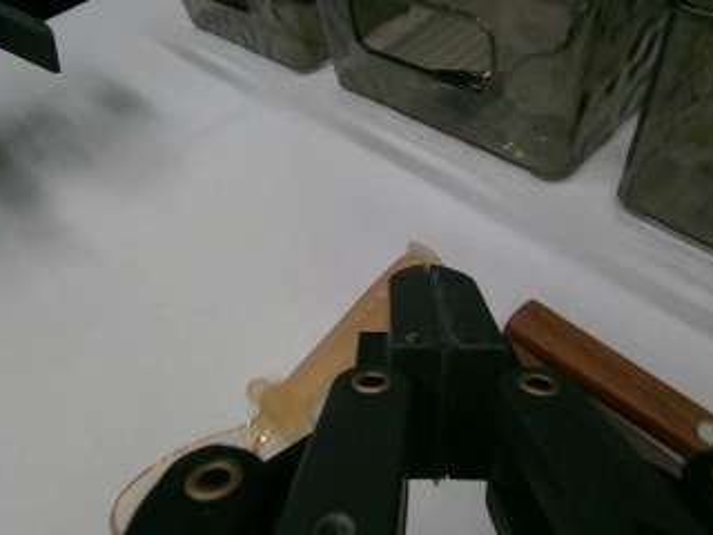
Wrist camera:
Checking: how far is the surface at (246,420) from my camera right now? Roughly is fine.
17 centimeters.
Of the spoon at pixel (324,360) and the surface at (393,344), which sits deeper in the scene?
The spoon at pixel (324,360).
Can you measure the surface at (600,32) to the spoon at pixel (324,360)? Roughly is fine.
14 centimeters.
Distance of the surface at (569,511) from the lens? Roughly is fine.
5 centimeters.
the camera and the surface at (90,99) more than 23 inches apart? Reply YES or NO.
NO.
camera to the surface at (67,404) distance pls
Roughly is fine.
19 centimeters.
